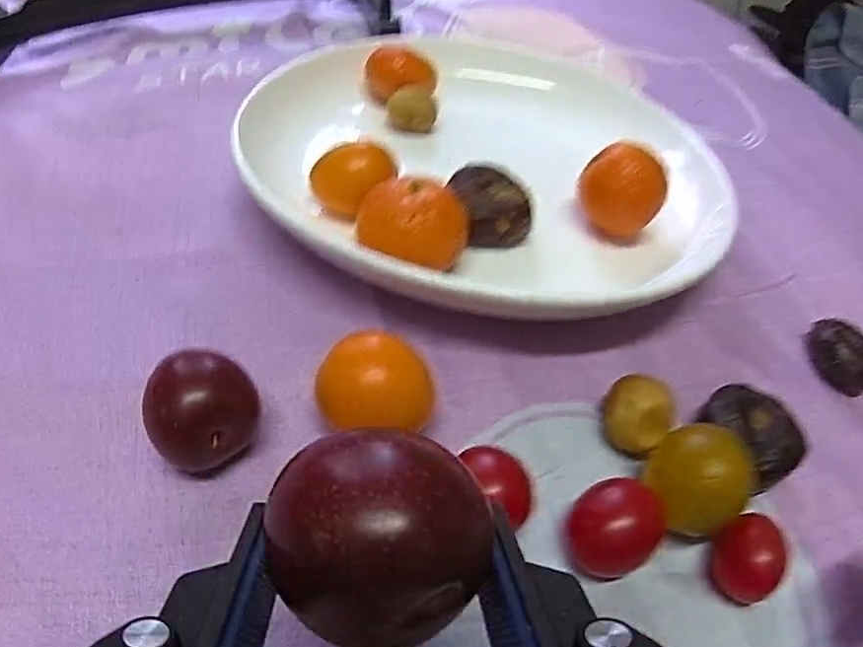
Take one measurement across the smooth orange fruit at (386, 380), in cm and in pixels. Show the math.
Actual size ≈ 3.8 cm
Opposite edges: (315, 379), (435, 382)
Size in the image = √((435 − 315)² + (382 − 379)²) = 120 px
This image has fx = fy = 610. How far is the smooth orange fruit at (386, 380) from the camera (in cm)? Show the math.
Depth = focal length × actual size ÷ size in the image = 610 × 3.8 ÷ 120 = 19.3 cm
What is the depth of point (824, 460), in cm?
20.6
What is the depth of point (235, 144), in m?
0.255
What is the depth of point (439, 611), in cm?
9.6
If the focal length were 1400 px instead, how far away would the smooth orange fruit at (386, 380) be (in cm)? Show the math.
Depth = focal length × actual size ÷ size in the image = 1400 × 3.8 ÷ 120 = 44.3 cm
